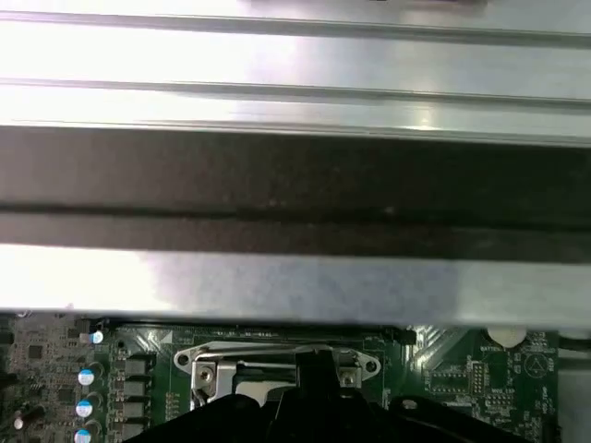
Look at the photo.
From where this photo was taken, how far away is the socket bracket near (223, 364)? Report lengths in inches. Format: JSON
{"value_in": 7.0}
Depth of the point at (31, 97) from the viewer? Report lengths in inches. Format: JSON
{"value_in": 8.3}
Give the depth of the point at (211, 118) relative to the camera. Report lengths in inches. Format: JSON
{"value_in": 8.4}
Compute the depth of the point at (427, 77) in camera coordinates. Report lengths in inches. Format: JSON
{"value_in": 8.4}
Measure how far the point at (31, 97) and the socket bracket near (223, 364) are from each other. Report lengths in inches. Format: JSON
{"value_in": 7.4}
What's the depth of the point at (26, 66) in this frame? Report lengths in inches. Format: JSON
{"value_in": 8.3}
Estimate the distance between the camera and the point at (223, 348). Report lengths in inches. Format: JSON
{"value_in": 7.2}
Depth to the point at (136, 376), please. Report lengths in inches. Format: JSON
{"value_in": 7.1}
